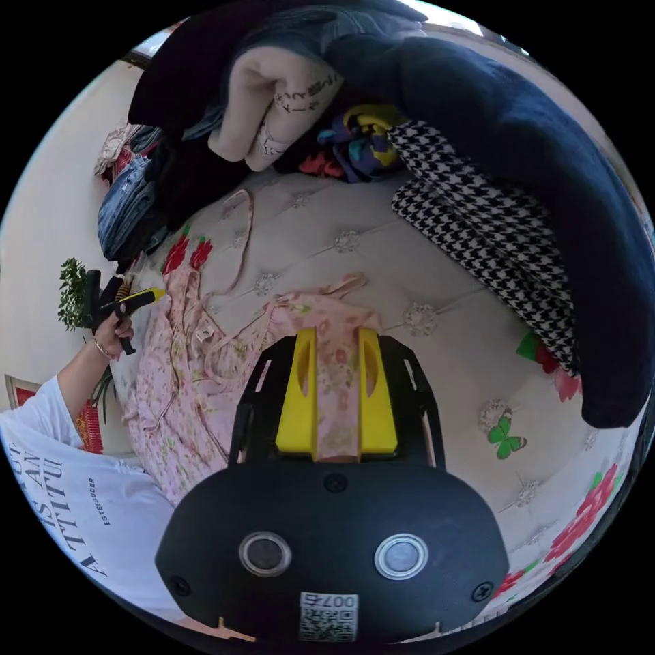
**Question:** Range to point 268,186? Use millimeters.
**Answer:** 309 millimeters.

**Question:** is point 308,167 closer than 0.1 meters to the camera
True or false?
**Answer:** False.

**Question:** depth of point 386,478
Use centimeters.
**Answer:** 4.3 centimeters.

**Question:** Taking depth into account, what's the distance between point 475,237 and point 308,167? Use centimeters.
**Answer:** 27.5 centimeters.

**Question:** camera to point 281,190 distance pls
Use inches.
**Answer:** 11.4 inches.

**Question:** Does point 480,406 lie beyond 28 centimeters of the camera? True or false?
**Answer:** False.

